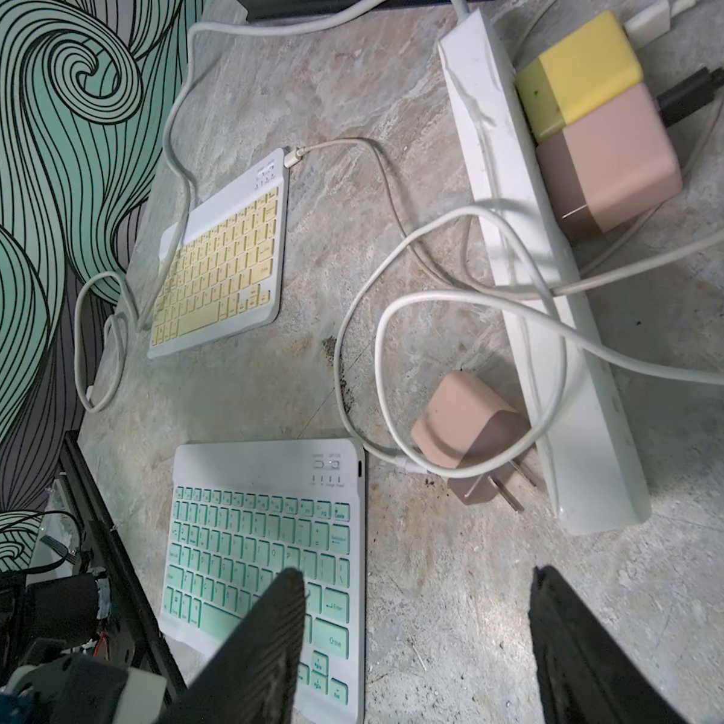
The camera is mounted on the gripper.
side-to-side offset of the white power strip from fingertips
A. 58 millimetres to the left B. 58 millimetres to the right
B. 58 millimetres to the right
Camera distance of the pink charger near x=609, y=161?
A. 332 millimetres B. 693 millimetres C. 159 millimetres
C. 159 millimetres
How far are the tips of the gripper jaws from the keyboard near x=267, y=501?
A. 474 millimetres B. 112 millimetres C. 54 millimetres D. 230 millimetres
D. 230 millimetres
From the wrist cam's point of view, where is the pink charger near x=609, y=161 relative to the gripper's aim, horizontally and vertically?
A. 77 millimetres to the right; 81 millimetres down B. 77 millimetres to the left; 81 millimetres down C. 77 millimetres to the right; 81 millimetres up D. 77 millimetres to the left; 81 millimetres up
C. 77 millimetres to the right; 81 millimetres up
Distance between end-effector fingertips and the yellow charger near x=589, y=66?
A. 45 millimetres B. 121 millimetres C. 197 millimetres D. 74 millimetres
C. 197 millimetres
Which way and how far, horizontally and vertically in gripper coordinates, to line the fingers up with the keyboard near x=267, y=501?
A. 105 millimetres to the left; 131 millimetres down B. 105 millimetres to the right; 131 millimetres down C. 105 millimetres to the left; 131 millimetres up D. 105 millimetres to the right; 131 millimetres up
A. 105 millimetres to the left; 131 millimetres down
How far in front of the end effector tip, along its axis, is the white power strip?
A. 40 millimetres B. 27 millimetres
A. 40 millimetres
